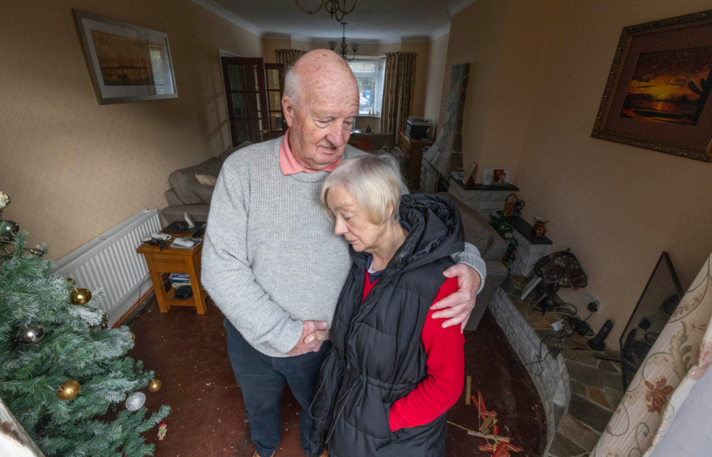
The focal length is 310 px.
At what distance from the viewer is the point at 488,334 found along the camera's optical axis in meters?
2.35

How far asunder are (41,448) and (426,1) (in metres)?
4.66

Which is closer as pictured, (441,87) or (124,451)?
(124,451)

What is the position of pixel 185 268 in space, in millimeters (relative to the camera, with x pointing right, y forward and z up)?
(-1263, 2285, -298)

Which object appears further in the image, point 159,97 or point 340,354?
point 159,97

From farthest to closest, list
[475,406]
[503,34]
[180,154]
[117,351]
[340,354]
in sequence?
[180,154] > [503,34] > [475,406] > [117,351] > [340,354]

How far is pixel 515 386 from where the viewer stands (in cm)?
193

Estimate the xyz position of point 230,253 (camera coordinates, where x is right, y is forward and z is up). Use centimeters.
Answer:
(-35, 87, -7)

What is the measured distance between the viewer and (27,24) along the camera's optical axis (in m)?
1.67

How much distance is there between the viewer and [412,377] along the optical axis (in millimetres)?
876

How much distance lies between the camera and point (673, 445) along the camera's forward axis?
765mm

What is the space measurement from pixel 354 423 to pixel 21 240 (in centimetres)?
120

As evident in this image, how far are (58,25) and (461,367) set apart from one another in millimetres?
2814

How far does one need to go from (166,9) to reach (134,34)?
31.6 inches

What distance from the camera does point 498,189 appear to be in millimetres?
3023

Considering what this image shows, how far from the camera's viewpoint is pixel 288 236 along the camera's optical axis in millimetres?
886

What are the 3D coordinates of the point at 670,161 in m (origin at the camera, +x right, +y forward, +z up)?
(1.58, 1.55, 0.33)

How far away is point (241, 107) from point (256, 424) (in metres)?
4.67

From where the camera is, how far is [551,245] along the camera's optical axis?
2508 mm

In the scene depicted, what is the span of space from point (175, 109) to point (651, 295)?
399 cm

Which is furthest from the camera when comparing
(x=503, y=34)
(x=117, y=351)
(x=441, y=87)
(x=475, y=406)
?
(x=441, y=87)

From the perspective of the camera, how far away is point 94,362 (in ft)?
3.91

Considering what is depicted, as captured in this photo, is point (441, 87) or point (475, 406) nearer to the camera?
point (475, 406)
